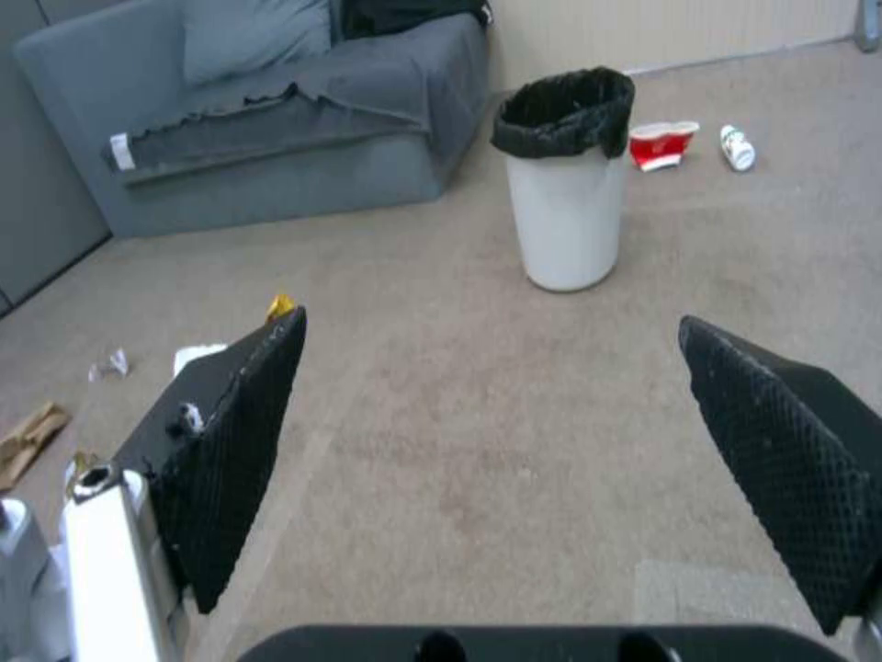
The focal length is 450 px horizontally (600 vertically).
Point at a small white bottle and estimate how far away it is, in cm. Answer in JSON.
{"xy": [740, 153], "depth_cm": 102.3}
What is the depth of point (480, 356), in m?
0.827
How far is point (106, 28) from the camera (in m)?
1.629
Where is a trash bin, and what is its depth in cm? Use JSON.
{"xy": [561, 130], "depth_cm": 73.4}
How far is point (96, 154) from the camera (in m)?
1.635
